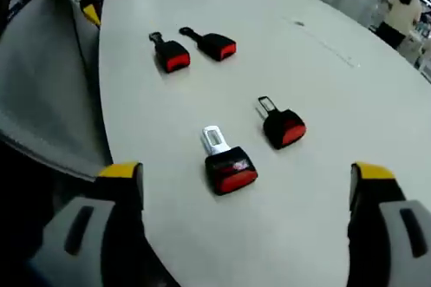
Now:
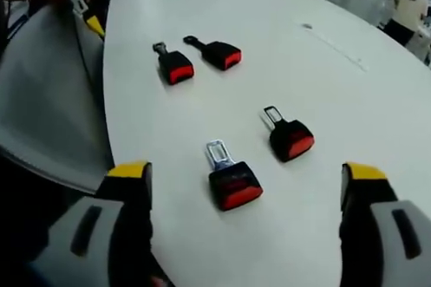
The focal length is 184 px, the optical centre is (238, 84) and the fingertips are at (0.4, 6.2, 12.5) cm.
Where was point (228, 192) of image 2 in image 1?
[224, 176]
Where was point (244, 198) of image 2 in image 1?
[240, 183]
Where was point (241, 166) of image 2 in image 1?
[236, 151]
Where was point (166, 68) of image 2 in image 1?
[163, 56]
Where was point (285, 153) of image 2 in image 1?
[279, 140]
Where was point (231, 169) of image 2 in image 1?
[226, 154]
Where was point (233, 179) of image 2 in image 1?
[229, 163]
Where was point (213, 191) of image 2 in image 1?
[209, 175]
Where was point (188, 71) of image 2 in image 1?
[185, 60]
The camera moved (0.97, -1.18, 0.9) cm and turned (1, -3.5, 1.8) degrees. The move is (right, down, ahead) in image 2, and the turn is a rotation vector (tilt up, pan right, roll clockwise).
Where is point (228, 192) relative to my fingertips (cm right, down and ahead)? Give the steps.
Same point in image 1: (224, 176)
Lens distortion: too large to triangulate
Depth by eye ~ 16.6 cm
Right of the camera ~ -1.0 cm
Down from the camera ~ 11.0 cm
Offset = (right, down, depth) - fingertips = (-1.0, 11.0, 16.6) - (0.4, 6.2, 12.5) = (-1.4, 4.8, 4.1) cm
Between the fingers? no
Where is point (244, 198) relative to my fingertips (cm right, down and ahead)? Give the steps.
Same point in image 1: (240, 183)
Lens distortion: too large to triangulate
Depth by eye ~ 16.9 cm
Right of the camera ~ 0.7 cm
Down from the camera ~ 12.2 cm
Offset = (right, down, depth) - fingertips = (0.7, 12.2, 16.9) - (0.4, 6.2, 12.5) = (0.3, 6.0, 4.4) cm
Between the fingers? no
